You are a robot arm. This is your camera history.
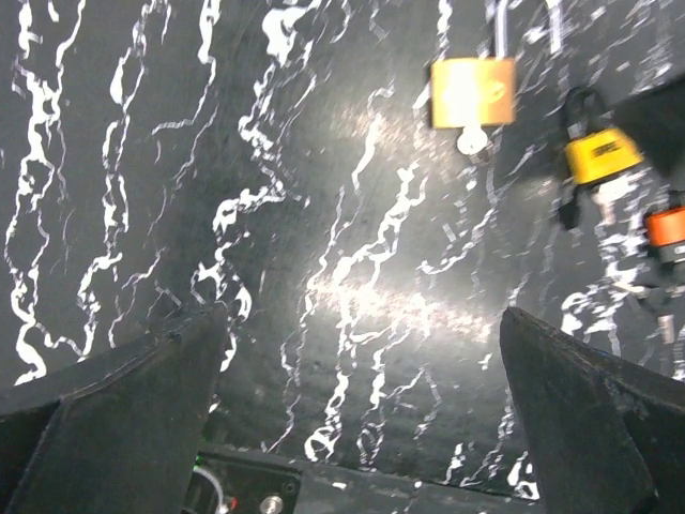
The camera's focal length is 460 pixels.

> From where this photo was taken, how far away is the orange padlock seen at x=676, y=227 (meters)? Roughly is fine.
0.39 meters.
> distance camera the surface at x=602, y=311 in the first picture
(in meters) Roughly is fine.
0.42 meters.
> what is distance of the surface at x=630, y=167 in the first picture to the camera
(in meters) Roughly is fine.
0.39 meters.
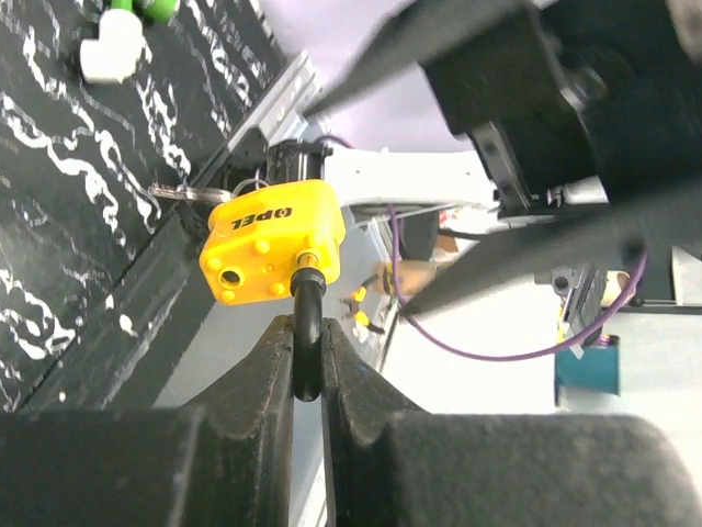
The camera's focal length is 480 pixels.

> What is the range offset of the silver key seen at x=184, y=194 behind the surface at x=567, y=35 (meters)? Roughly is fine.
0.36 meters.
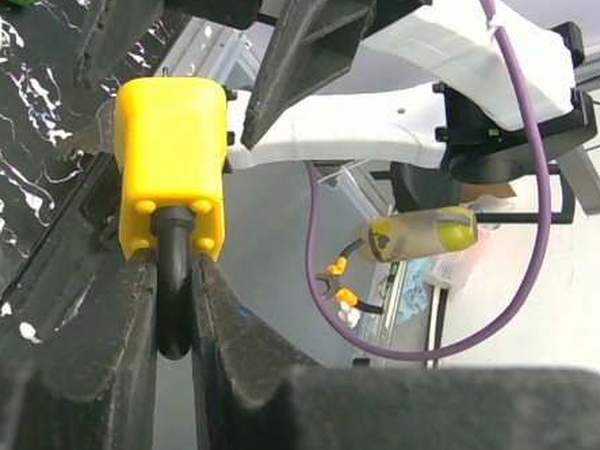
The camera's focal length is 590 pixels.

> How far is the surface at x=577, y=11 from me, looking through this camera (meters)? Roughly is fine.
0.70 meters.
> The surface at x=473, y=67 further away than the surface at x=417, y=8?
Yes.
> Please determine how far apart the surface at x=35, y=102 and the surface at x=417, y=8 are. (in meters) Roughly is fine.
0.39 meters.
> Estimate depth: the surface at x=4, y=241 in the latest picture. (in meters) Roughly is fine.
0.50 meters.
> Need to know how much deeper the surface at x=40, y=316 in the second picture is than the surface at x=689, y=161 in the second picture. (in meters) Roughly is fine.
0.22 meters.
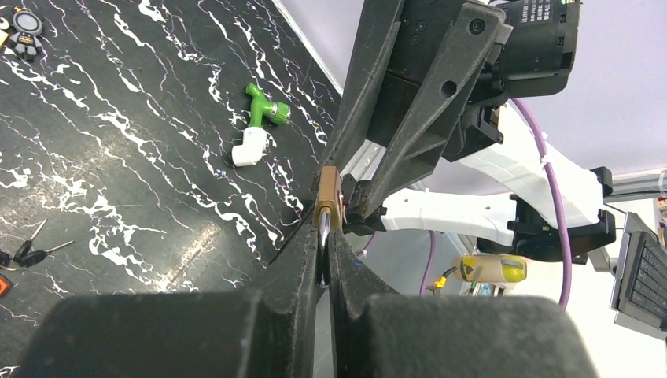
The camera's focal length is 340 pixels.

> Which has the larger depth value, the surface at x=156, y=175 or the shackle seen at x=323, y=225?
The surface at x=156, y=175.
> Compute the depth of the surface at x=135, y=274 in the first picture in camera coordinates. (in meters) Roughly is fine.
0.39 meters.
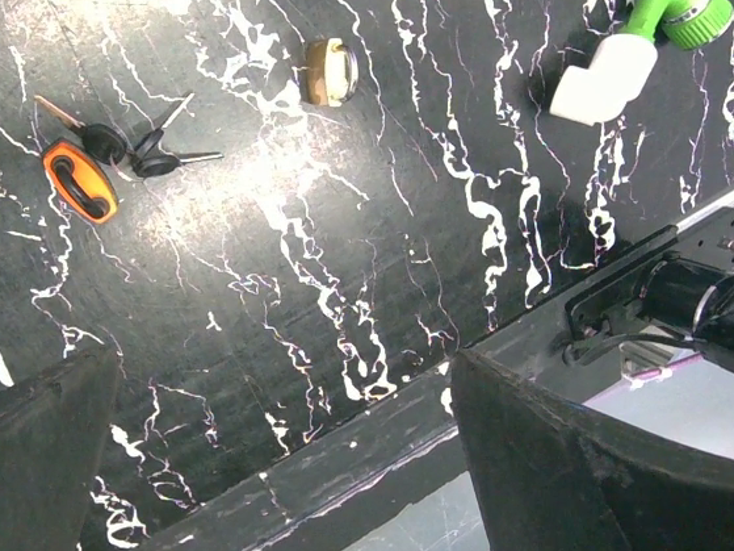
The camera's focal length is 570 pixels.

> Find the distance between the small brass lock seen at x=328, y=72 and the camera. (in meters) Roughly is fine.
0.32 meters.
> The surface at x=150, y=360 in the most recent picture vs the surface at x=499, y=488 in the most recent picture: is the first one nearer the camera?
No.
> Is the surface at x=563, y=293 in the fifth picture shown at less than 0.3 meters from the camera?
No.
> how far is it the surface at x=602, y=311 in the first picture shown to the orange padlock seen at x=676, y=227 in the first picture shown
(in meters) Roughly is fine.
0.10 meters.
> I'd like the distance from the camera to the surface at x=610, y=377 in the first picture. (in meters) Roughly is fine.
0.08 meters.
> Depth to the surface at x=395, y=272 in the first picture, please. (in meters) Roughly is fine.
0.40 meters.
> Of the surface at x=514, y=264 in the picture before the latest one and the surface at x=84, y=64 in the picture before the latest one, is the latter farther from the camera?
No.
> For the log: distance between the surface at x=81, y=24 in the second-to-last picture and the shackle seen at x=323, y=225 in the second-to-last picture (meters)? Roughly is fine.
0.51 meters.
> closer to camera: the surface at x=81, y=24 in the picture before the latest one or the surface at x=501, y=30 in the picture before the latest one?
The surface at x=501, y=30 in the picture before the latest one.
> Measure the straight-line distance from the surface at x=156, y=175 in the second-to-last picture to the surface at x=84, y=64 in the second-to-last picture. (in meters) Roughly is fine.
0.17 meters.
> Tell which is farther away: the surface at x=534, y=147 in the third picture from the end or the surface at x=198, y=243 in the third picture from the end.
The surface at x=534, y=147 in the third picture from the end.
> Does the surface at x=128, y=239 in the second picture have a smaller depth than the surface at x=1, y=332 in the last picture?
No.
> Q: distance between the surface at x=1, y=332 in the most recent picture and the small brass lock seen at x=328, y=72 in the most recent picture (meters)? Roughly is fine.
0.24 meters.
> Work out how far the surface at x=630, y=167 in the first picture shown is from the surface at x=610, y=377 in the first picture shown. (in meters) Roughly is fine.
0.39 meters.
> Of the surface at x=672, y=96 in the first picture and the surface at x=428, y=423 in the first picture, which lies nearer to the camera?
The surface at x=672, y=96 in the first picture.
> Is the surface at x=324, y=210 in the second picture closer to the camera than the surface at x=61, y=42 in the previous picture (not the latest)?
Yes.
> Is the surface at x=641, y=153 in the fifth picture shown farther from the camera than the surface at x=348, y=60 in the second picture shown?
No.
